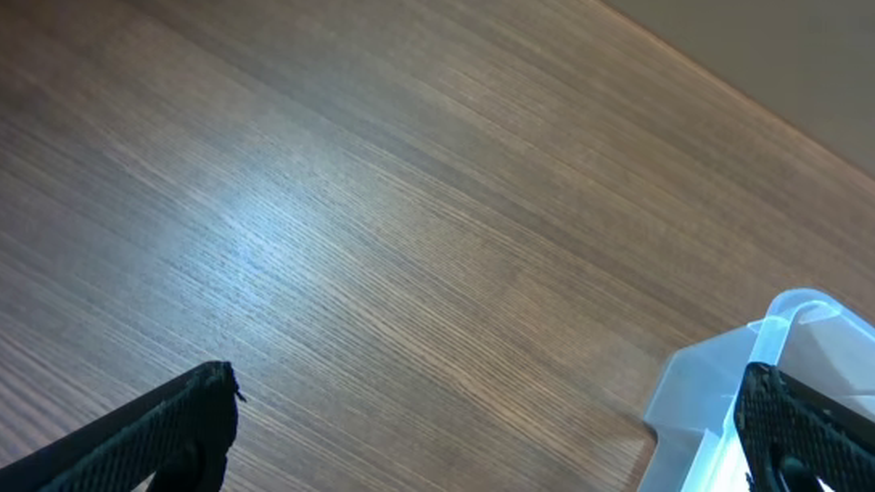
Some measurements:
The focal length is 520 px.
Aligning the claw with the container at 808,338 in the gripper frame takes 188 millimetres to the right and 135 millimetres down.
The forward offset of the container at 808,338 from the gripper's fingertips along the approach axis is 171 millimetres.
